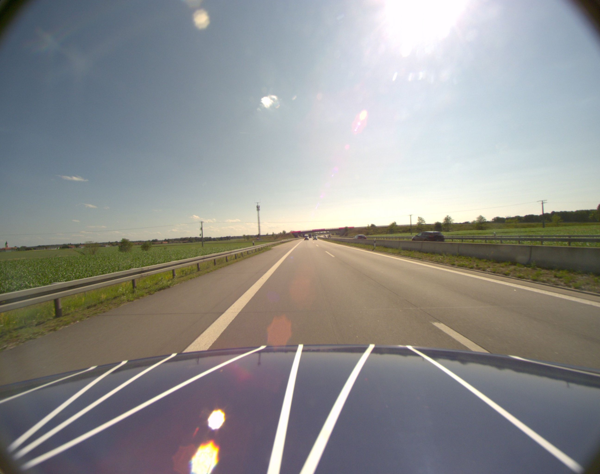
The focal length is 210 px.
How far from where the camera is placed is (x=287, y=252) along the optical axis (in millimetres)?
22462

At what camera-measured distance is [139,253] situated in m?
53.2

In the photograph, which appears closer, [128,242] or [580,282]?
[580,282]

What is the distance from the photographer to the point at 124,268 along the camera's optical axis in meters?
24.5

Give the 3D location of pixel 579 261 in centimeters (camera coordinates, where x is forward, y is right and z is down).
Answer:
(627, 829, 67)

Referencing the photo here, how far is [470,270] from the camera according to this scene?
8.72 meters

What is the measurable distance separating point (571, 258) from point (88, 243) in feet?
333

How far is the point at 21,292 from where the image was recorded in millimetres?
15673

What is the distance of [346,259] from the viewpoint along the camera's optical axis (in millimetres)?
14343

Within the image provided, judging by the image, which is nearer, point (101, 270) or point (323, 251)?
point (323, 251)

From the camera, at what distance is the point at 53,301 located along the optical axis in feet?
13.7

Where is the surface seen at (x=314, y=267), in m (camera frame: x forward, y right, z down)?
(11.22, 0.70, 1.48)

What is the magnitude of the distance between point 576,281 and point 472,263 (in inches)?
147

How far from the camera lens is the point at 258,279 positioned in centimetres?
849

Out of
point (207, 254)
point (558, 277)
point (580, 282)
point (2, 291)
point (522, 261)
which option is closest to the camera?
point (580, 282)

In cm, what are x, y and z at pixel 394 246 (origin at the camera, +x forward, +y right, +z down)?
(1927, 851, 62)

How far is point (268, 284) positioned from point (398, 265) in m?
7.04

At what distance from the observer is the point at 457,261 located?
407 inches

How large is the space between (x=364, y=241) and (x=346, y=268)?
1984 centimetres

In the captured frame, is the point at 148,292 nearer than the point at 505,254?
Yes

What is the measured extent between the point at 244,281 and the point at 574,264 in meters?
10.6

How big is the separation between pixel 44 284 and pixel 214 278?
19.1 metres

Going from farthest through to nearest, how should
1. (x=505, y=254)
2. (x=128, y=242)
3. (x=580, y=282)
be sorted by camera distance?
(x=128, y=242) → (x=505, y=254) → (x=580, y=282)
